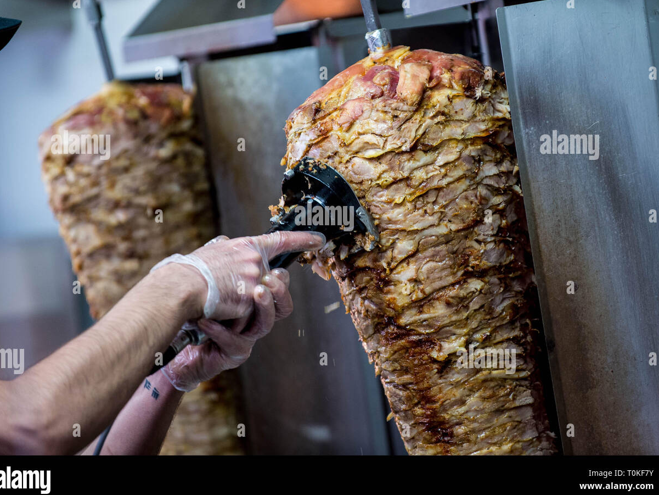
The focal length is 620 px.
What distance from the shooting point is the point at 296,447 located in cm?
171

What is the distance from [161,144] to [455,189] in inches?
39.5

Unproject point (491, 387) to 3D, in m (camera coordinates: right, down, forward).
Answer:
(0.27, 0.23, 1.02)

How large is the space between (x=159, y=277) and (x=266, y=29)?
822mm

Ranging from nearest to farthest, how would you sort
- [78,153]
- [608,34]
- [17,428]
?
[17,428], [608,34], [78,153]

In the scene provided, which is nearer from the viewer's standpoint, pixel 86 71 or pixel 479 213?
pixel 479 213

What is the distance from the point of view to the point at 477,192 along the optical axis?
0.99 m

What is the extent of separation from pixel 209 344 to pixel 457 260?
17.5 inches

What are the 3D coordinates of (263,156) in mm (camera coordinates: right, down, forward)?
(-173, -237, 1609)

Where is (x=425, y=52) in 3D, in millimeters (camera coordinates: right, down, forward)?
(158, -321, 1020)

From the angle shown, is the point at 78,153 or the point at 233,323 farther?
the point at 78,153

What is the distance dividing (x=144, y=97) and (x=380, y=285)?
1032mm

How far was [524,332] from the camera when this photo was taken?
104 centimetres

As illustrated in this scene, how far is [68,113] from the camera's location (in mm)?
1686

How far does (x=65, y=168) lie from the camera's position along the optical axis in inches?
64.3

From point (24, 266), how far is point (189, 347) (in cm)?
180

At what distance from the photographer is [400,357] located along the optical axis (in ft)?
3.42

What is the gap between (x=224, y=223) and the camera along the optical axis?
177cm

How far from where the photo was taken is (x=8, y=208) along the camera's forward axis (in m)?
2.47

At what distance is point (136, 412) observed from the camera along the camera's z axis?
1.16 m

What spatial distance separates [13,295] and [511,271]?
2205mm

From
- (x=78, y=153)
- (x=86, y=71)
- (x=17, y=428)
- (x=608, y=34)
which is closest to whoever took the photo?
(x=17, y=428)

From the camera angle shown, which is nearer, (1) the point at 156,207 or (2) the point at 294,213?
(2) the point at 294,213
